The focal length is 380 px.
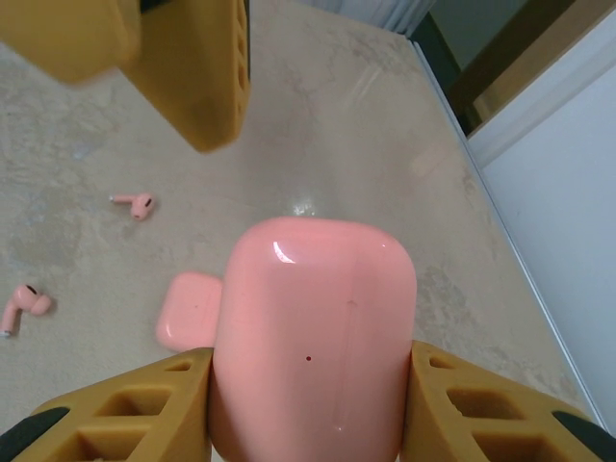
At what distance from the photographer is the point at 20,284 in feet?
0.827

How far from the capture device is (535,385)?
1.313 feet

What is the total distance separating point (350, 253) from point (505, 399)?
40mm

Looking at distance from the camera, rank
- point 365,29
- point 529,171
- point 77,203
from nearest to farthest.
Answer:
point 77,203, point 529,171, point 365,29

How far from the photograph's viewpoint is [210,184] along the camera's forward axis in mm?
354

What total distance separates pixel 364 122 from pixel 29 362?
0.430 metres

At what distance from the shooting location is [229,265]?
0.085 metres

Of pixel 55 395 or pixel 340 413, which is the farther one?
pixel 55 395

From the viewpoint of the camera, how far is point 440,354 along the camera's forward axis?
87 millimetres

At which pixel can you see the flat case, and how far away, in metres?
(188, 310), 0.269 metres

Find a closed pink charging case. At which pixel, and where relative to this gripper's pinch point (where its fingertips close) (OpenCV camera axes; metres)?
(314, 337), offset (0.000, -0.014, -0.018)

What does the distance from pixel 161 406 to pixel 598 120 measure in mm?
622

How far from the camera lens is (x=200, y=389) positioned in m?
0.075

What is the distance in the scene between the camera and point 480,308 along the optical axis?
1.383 feet

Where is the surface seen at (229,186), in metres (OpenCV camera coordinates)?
(-0.077, -0.042, 0.362)

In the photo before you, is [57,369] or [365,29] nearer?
[57,369]

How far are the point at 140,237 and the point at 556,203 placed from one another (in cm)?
55.3

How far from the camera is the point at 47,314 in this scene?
25.0cm

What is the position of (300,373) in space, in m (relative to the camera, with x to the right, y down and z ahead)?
(-0.002, 0.029, 0.075)
